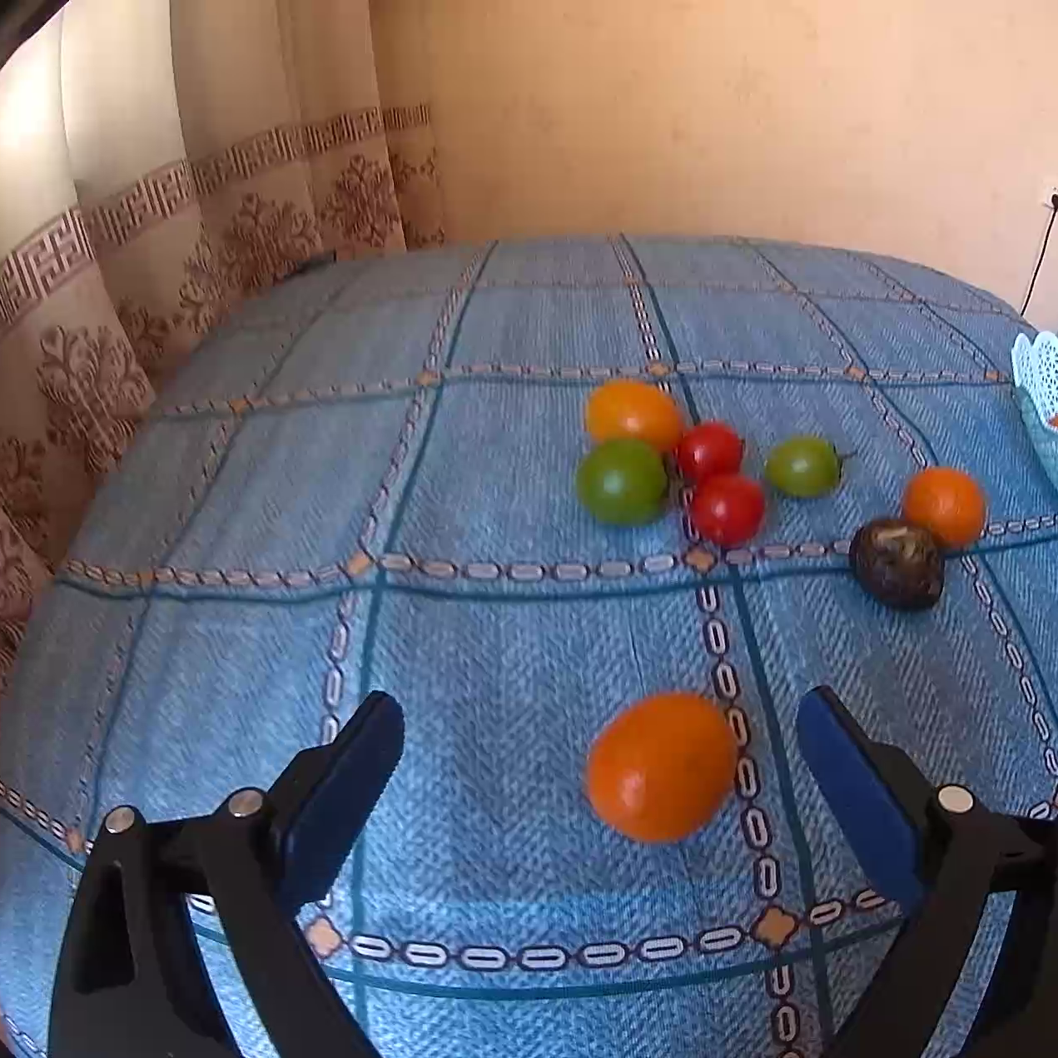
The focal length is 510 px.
* **closer: the small orange @ (x=663, y=764) or the blue checked cloth @ (x=344, y=505):** the small orange
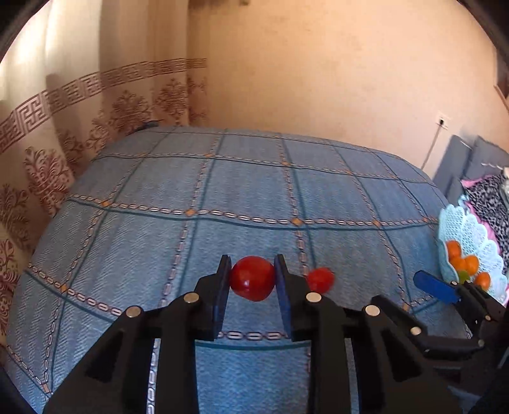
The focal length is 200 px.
* **closer: the red tomato @ (x=253, y=275) or the blue checked cloth @ (x=149, y=220):** the red tomato
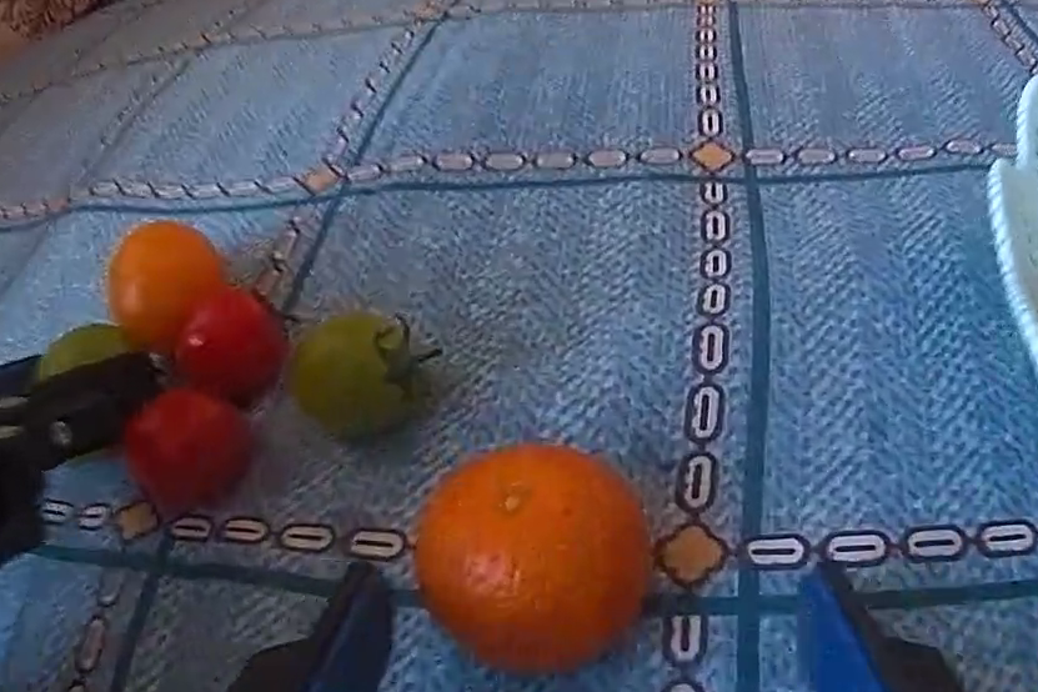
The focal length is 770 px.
* **closer: the small orange fruit @ (x=531, y=541) or the green tomato @ (x=357, y=371):** the small orange fruit
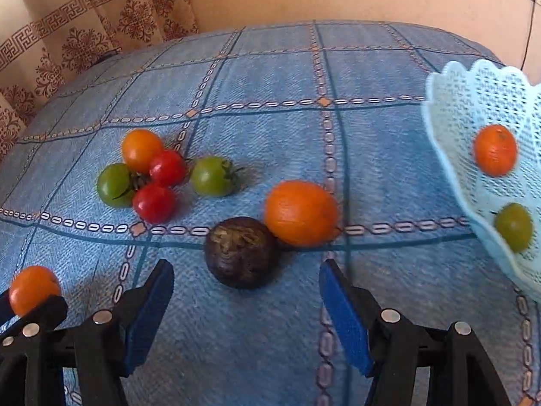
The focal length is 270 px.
* **closer: the small orange fruit @ (x=301, y=212) or the green tomato @ (x=214, y=176):** the small orange fruit
